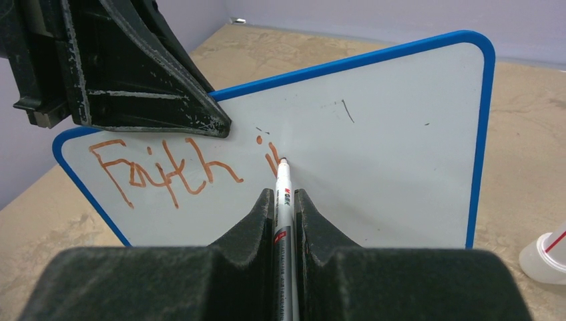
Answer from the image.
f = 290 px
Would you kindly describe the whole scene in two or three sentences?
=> A whiteboard with a blue border is propped up on a tan surface, with orange-red handwriting on its left side and a black gripper clasping its upper-left edge. In the foreground, black gripper fingers hold a white marker with a red band, its tip at the board. A white round object with something red on it is partly visible at the right edge.
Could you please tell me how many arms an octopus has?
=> Eight arms.
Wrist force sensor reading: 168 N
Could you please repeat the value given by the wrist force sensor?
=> The wrist force sensor reads 168 N.
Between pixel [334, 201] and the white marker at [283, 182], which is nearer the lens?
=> The white marker at [283, 182]
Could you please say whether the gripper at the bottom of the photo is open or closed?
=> It is closed around a marker.
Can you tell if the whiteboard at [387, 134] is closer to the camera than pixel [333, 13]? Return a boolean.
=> True
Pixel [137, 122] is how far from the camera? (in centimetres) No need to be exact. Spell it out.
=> Eighteen centimetres
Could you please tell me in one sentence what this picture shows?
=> A black gripper holds a white marker against a blue-edged whiteboard with orange-red writing on it, while another black gripper steadies the board.
